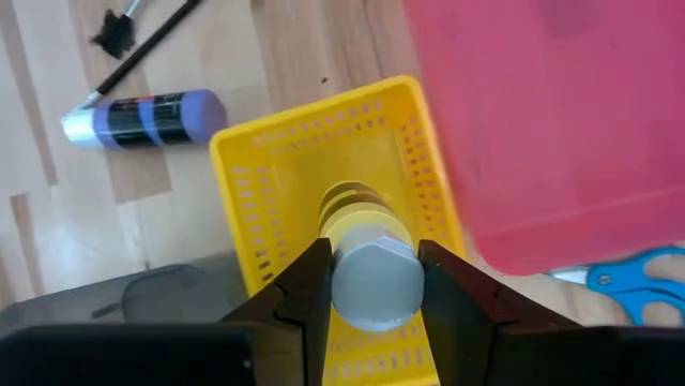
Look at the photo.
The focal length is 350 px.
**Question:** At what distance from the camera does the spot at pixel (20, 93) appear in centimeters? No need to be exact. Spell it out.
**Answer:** twenty-six centimetres

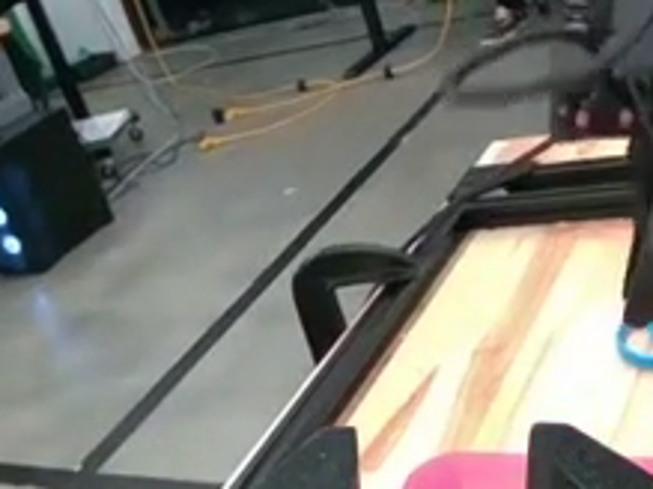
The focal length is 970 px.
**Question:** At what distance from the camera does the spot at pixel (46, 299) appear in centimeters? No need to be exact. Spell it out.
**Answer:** three hundred fifty centimetres

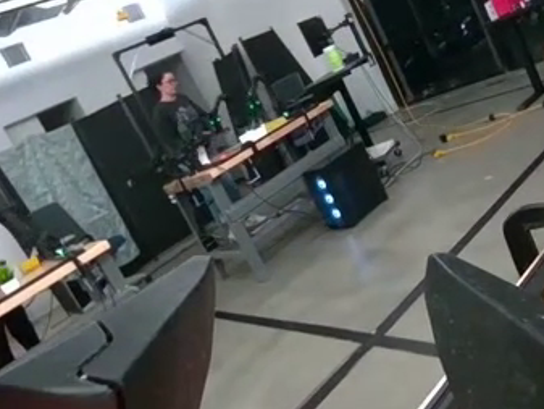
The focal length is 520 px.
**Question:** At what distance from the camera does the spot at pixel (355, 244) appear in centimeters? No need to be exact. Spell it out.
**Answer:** three hundred fifty-two centimetres

